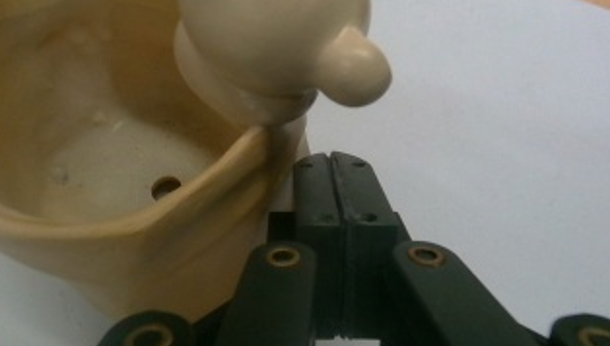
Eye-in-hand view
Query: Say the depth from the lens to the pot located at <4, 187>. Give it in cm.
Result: 10.3
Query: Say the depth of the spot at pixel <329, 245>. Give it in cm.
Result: 7.5
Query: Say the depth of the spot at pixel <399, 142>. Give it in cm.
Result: 15.7
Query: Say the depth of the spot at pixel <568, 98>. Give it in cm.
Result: 17.3
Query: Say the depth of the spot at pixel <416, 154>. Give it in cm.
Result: 15.6
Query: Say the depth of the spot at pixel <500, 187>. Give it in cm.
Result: 15.3
